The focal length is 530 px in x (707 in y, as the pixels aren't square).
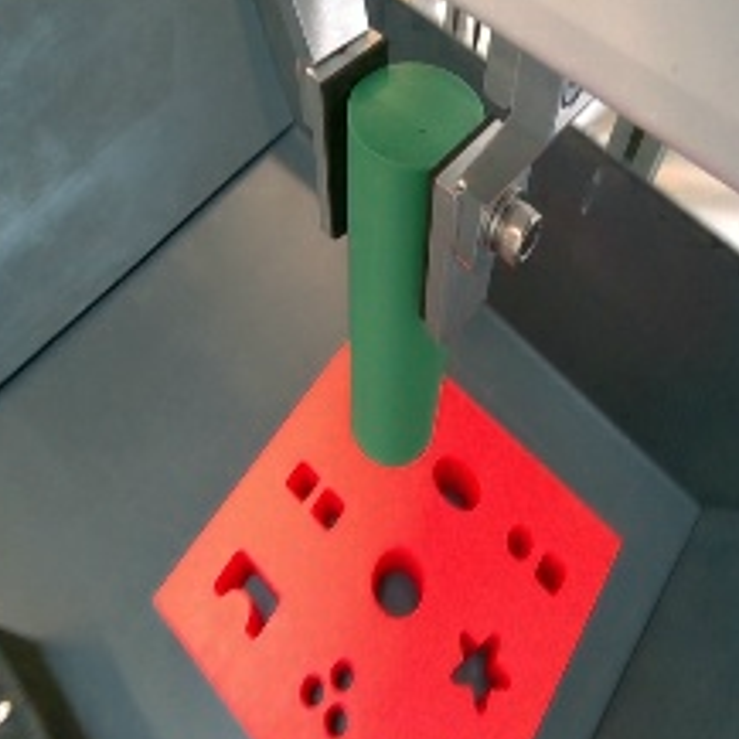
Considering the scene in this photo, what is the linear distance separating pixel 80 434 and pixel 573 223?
0.43 metres

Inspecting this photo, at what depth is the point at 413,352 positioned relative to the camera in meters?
0.16

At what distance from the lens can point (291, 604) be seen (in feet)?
1.17

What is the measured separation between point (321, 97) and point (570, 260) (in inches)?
13.33

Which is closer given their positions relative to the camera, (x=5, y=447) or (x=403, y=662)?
(x=403, y=662)

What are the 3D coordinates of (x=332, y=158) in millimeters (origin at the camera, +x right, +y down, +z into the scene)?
(-10, -43, 143)

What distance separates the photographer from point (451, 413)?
0.41 m

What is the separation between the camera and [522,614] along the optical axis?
351 millimetres

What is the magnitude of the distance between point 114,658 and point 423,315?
1.179 ft

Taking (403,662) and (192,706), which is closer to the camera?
(403,662)

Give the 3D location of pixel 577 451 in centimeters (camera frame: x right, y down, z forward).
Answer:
(17.5, 5.1, 44.4)

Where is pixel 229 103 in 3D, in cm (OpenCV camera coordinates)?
(-14.6, -20.9, 55.1)

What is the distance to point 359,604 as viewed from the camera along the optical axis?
0.35 metres

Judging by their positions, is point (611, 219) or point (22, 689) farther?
point (611, 219)

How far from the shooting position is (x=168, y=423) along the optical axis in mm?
459

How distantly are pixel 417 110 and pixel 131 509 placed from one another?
0.39 meters

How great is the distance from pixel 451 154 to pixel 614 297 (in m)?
0.33

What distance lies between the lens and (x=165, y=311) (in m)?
0.50

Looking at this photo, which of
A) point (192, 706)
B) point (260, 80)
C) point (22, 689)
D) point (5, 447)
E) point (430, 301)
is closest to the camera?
point (430, 301)

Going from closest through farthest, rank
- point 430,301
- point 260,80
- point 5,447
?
point 430,301 → point 5,447 → point 260,80

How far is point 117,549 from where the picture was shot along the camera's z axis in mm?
421

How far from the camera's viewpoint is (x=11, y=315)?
46.9 centimetres

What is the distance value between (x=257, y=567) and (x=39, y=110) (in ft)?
1.20
